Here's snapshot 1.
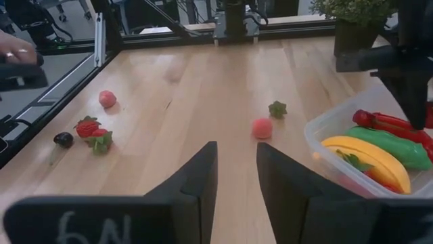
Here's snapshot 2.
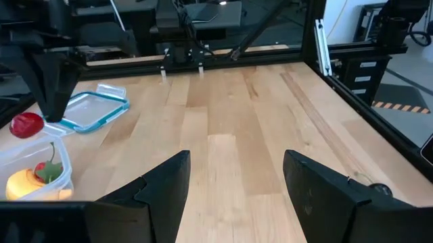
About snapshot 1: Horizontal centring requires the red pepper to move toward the left.
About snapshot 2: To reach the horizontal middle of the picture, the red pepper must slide right.
